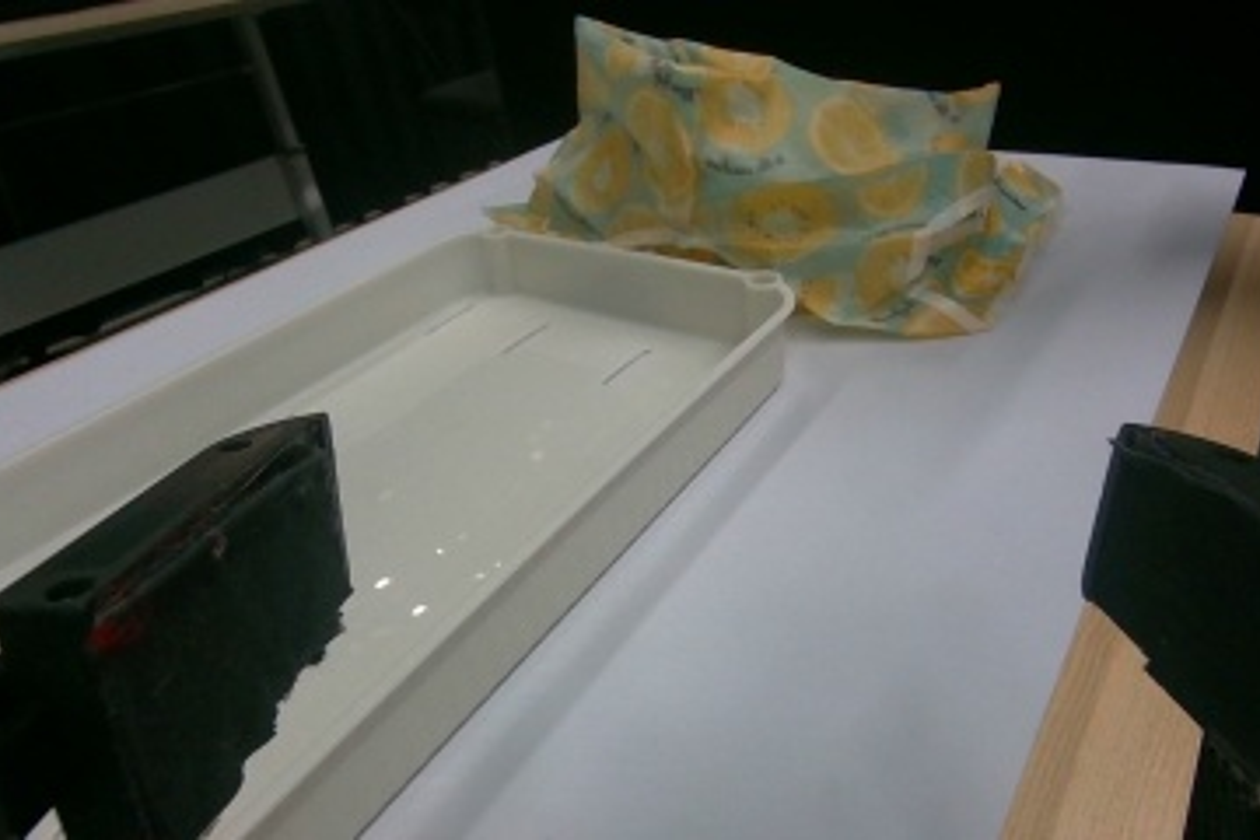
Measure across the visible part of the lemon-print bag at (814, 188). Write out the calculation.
Physical span ≈ 26.3 cm
Edges: (558, 146), (1049, 227)
Span in the image = sqrt((1049 - 558)^2 + (227 - 146)^2) = 498 px
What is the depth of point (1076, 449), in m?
0.27
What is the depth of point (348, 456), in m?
0.32
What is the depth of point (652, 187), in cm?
35.6
